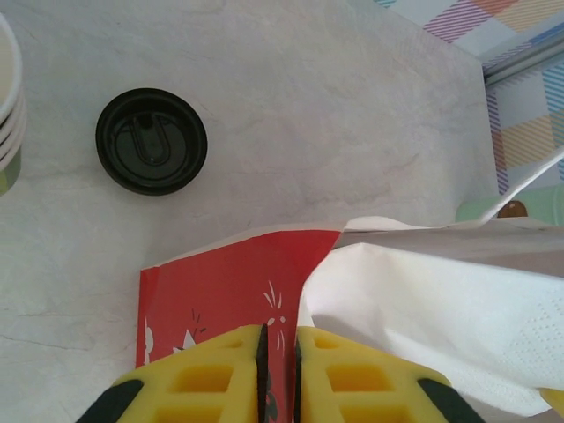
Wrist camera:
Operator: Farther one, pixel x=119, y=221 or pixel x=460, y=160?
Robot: Pixel x=460, y=160, it's more distant.
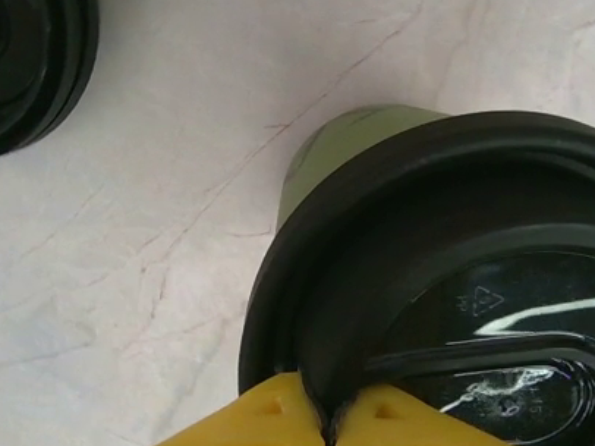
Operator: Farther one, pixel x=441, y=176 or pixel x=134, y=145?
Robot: Pixel x=134, y=145, it's more distant.
